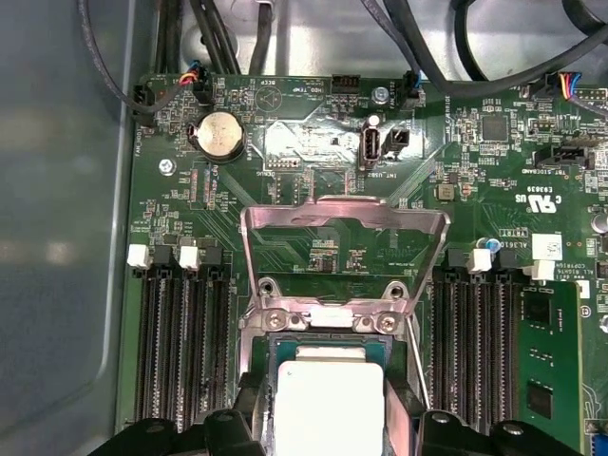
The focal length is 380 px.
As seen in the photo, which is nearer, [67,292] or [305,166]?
[67,292]

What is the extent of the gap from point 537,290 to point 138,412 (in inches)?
6.66

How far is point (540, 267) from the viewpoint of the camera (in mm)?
142

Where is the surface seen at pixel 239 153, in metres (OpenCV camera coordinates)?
(-0.027, -0.035, 0.167)

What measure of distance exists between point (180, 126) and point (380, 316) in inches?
4.77

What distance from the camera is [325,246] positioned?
0.164 meters

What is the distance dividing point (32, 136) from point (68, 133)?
1.7cm

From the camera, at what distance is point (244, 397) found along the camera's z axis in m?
0.127

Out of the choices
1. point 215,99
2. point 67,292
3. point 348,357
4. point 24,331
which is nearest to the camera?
point 24,331

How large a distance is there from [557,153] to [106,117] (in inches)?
7.41

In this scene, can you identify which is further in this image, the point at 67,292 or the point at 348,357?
the point at 348,357

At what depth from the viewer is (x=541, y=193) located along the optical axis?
16.6 centimetres

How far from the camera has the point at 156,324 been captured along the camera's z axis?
0.522 feet

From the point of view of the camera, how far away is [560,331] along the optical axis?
0.441ft

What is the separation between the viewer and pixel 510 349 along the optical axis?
0.154 metres

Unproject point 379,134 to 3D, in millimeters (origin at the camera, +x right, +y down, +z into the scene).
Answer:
(32, -40, 156)

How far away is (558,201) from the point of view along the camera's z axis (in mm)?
165

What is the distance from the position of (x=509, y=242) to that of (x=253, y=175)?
117mm

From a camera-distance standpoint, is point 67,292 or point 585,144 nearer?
point 67,292

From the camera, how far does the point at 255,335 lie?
0.518 feet

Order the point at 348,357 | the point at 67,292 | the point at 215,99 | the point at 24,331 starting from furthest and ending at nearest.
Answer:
1. the point at 215,99
2. the point at 348,357
3. the point at 67,292
4. the point at 24,331

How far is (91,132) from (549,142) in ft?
0.634

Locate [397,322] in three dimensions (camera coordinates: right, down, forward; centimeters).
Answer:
(4.0, 3.8, 15.6)
